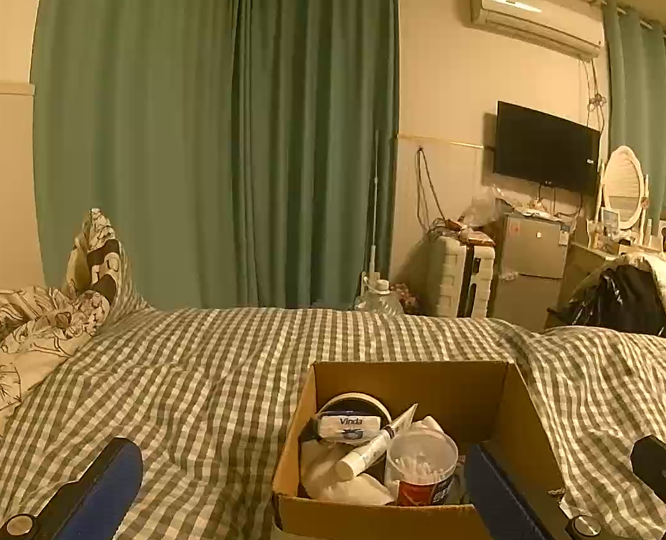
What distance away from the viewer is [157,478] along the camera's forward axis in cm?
32.1

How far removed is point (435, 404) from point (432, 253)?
179.6cm

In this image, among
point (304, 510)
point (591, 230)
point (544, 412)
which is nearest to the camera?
point (304, 510)

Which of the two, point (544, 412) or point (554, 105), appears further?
point (554, 105)

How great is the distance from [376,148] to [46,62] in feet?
6.269

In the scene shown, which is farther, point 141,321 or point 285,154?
point 285,154

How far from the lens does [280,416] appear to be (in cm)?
45.6

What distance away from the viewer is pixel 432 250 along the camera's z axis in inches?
84.31

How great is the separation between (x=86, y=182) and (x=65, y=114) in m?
0.216

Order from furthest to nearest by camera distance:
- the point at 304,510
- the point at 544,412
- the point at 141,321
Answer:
the point at 141,321, the point at 544,412, the point at 304,510

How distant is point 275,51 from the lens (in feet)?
7.048

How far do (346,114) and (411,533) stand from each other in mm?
2319

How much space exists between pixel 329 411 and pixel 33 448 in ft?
1.102

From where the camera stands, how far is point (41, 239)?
0.698 m

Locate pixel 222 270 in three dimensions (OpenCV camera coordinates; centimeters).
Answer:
(-61.9, -0.3, 214.4)

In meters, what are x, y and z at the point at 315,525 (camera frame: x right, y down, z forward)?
(-0.010, 0.179, 0.234)

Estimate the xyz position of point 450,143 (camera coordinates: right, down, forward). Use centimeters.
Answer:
(70.3, -76.9, 219.2)

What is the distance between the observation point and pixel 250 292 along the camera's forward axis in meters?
2.459

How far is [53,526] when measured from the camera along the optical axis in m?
0.052

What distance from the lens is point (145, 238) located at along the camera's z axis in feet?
4.104

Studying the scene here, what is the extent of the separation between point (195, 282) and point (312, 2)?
1.861 m

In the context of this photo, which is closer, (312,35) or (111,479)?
(111,479)

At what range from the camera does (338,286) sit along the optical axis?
97.48 inches
